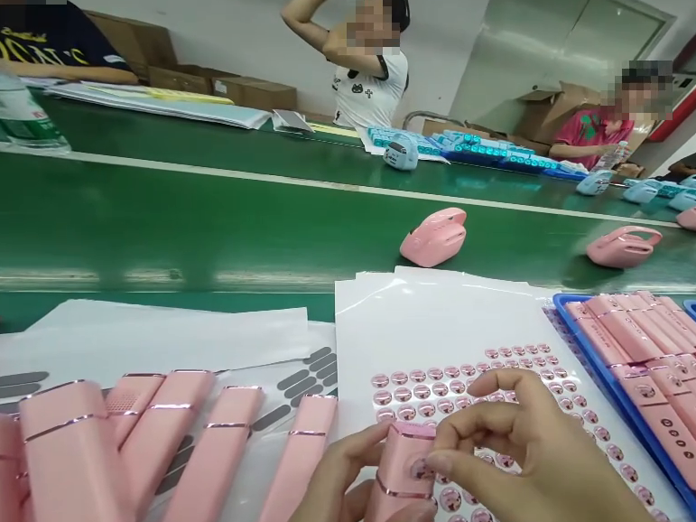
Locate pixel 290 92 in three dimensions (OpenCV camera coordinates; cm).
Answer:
(-42.2, -176.0, 243.0)

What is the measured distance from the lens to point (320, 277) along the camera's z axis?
0.436 metres

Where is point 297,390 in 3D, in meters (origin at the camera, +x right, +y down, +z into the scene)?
(-0.045, 0.166, 0.287)

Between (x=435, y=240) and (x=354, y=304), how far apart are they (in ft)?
0.564

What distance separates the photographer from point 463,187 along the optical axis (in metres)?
1.076

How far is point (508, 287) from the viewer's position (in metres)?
0.414

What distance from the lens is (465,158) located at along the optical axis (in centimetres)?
106.1

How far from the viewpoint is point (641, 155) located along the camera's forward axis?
2332 mm

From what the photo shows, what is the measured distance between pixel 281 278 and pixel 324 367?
0.171 meters

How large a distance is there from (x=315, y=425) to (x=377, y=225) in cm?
134.0

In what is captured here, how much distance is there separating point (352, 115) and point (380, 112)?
124 mm

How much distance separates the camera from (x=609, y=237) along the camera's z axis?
0.459m

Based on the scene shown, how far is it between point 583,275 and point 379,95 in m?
1.213

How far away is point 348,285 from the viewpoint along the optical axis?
15.92 inches

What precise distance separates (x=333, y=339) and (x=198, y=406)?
13.0 cm

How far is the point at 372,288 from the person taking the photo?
1.301 ft

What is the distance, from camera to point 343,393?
0.912 ft

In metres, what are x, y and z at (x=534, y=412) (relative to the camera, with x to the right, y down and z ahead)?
(0.091, 0.099, 0.118)
